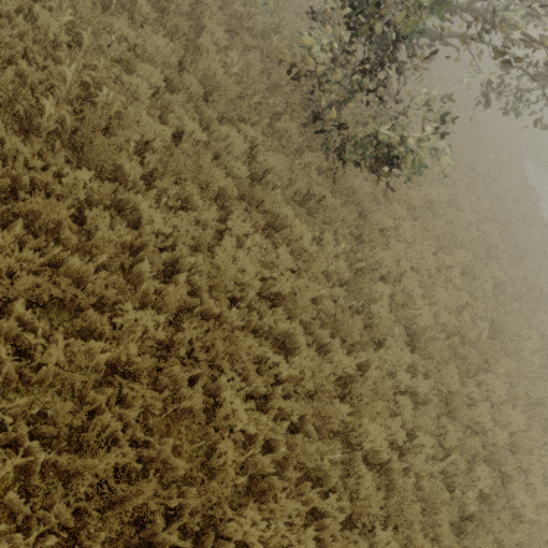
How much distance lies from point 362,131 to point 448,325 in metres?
5.67

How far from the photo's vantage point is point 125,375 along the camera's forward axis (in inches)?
212

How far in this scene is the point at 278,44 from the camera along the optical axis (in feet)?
39.0

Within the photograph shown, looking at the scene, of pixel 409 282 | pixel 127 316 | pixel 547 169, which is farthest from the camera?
pixel 547 169

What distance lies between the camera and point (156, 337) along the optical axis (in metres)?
5.66

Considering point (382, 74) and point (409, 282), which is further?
point (382, 74)

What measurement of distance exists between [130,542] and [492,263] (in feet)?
47.0

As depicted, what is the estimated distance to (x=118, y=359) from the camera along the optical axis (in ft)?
17.4

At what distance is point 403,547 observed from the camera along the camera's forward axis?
21.1 ft

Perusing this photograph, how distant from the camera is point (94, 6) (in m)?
8.09

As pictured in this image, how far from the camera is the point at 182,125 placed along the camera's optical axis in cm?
814

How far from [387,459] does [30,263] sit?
561cm

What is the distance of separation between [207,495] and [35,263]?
10.0 ft

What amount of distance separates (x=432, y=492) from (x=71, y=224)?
6.73 metres

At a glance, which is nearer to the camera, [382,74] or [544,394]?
[544,394]

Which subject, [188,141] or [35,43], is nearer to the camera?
[35,43]

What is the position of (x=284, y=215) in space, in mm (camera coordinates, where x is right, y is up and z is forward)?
(198, 1047, 8631)

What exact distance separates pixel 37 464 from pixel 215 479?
1.84m

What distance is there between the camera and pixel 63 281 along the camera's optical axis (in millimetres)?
5186

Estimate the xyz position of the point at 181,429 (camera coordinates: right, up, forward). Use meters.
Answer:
(-1.09, -1.85, 5.47)

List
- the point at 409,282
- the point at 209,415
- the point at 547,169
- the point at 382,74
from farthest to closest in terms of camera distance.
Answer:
the point at 547,169
the point at 382,74
the point at 409,282
the point at 209,415

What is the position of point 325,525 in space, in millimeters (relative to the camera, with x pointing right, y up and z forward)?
(667, -3250, 5864)
